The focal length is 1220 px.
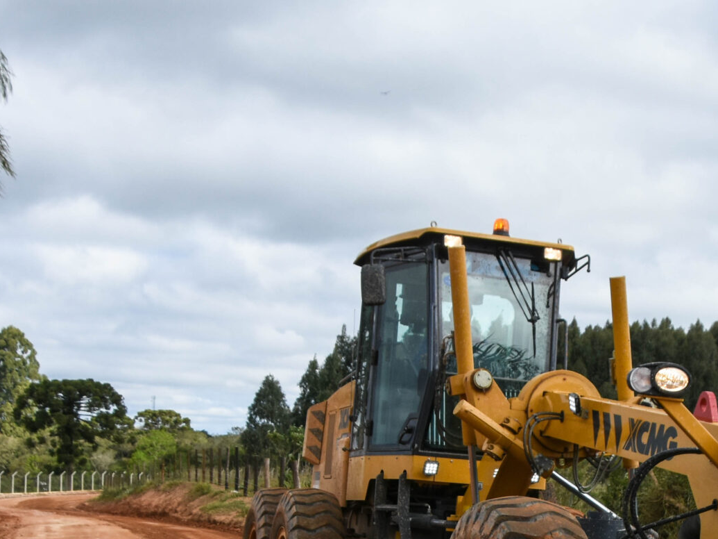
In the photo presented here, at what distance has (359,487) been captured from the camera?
30.3 ft

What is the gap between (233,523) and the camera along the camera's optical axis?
3039 centimetres

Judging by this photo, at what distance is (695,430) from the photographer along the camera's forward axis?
5462mm

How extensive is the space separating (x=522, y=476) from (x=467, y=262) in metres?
2.01

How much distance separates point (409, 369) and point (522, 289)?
3.29 feet

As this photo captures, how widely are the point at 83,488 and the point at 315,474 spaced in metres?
71.2

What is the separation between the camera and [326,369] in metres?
44.9

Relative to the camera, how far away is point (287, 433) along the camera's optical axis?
40.4 m

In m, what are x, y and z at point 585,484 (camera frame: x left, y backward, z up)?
(-1.43, -7.51, -1.36)

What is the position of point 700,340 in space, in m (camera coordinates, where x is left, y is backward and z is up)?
(-7.44, -25.86, -1.54)

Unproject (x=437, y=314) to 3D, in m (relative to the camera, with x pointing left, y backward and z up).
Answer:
(-0.56, -8.63, -0.33)

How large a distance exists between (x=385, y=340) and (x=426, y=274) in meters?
0.75

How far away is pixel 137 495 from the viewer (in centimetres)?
4494

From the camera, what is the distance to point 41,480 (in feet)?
266

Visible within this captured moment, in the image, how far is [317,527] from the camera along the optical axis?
30.4 ft

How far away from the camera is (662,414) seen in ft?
18.9

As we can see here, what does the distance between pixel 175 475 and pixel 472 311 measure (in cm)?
4005
